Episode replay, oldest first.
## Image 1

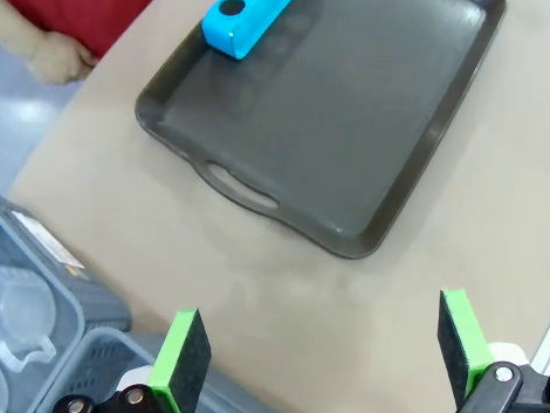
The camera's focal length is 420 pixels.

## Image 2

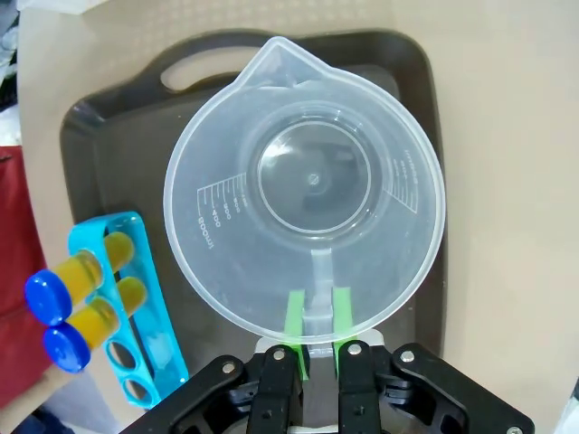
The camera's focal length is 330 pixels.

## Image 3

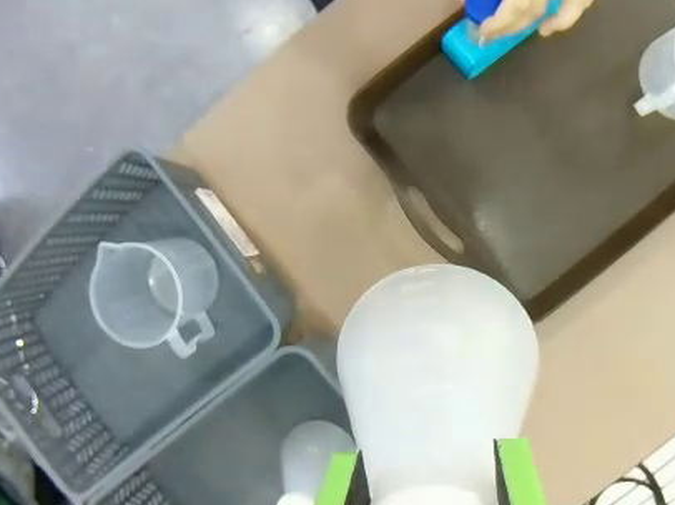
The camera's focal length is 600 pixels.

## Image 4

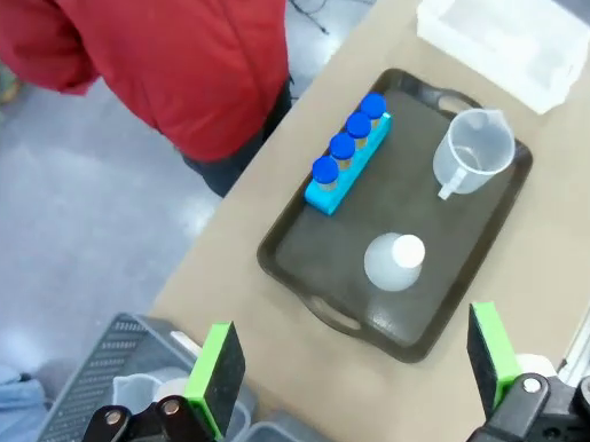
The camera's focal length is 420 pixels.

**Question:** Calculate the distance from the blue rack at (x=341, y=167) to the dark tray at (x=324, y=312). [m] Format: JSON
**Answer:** {"estimate_m": 0.208}

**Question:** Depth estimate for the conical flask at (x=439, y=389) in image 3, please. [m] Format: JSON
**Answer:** {"estimate_m": 0.169}

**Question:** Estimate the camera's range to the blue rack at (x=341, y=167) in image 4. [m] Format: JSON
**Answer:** {"estimate_m": 0.570}

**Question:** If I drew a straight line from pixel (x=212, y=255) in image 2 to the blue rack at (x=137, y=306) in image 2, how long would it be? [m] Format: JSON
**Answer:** {"estimate_m": 0.153}

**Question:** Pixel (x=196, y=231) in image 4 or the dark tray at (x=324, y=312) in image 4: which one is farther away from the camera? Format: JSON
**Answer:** {"estimate": "pixel (x=196, y=231) in image 4"}

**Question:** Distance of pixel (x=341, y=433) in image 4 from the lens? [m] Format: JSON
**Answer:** {"estimate_m": 0.559}

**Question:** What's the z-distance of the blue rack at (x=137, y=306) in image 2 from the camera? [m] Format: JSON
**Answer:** {"estimate_m": 0.234}

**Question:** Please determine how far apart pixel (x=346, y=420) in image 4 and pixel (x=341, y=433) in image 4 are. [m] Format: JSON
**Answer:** {"estimate_m": 0.021}

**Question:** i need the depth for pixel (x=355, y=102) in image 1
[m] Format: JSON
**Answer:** {"estimate_m": 0.436}

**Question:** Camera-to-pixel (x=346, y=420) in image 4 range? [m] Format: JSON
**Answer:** {"estimate_m": 0.563}

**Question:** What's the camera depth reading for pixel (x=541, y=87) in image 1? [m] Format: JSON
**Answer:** {"estimate_m": 0.437}

